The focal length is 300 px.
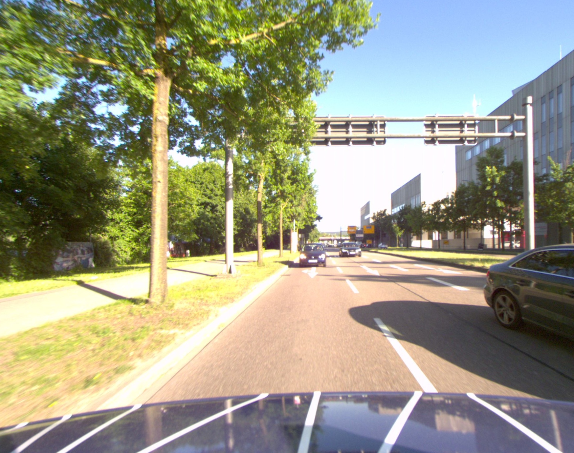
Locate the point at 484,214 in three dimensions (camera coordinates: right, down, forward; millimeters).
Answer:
(24002, -1544, 33986)

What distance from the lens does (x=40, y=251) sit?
1562 cm

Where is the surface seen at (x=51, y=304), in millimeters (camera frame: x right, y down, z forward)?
(-5882, 1982, 8136)

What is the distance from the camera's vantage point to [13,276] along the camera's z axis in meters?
13.8

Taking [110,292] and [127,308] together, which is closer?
[127,308]

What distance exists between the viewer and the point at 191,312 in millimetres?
6476

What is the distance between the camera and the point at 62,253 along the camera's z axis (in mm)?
17495

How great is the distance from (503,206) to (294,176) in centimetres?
2342

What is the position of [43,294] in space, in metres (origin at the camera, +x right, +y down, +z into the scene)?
(-6.92, 1.98, 9.30)

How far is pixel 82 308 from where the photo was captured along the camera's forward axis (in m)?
7.65

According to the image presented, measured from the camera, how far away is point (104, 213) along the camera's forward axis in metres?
17.6

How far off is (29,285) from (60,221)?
578 centimetres

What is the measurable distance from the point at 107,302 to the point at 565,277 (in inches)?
395

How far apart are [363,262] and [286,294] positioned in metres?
12.4

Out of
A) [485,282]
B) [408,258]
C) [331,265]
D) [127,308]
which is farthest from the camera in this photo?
[408,258]

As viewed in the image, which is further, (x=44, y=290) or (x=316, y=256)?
(x=316, y=256)

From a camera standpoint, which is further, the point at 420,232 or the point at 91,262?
the point at 420,232

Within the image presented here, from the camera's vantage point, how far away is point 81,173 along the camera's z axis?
14230mm

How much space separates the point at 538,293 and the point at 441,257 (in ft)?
61.3

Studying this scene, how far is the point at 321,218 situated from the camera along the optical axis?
2226 inches

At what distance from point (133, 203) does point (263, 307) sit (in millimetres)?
22280

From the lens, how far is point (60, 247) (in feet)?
52.0

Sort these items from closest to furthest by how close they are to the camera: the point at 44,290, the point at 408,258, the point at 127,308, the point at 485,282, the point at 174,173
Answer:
the point at 485,282 → the point at 127,308 → the point at 44,290 → the point at 408,258 → the point at 174,173
